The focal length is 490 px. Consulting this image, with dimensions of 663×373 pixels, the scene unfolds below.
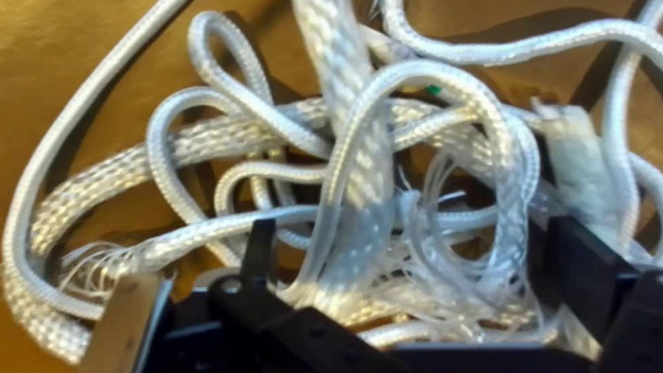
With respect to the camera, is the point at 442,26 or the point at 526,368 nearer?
the point at 526,368

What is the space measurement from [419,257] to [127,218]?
0.11 m

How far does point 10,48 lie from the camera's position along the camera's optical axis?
0.16 metres

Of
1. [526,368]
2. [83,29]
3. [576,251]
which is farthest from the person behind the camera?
[83,29]

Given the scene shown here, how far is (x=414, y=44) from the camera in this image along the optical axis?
0.507ft

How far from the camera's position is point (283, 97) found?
16.7 centimetres

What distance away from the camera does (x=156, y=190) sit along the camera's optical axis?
178 millimetres

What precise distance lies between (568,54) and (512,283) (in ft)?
0.25

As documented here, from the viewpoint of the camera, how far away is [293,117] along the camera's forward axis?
160 mm

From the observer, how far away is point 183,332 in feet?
0.34

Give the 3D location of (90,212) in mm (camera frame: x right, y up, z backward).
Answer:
(-90, -10, -182)

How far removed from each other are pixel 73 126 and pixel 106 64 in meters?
0.03

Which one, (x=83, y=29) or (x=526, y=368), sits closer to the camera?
(x=526, y=368)

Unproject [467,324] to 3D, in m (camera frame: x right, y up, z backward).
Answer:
(0.044, -0.045, -0.162)

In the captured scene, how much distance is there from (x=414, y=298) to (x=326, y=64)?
0.08m

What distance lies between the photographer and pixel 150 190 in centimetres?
17.9

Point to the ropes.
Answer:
(359, 156)

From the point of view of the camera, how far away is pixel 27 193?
172 millimetres
